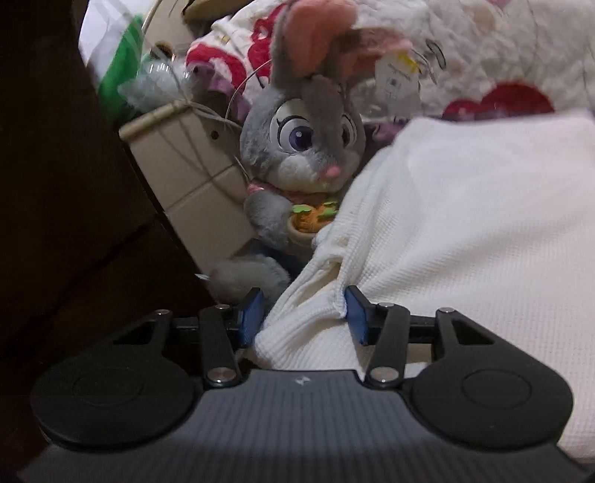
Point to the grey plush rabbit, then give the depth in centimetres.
(x=304, y=148), 36.8 centimetres
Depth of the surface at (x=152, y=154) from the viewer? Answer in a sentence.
Its depth is about 41.8 centimetres.
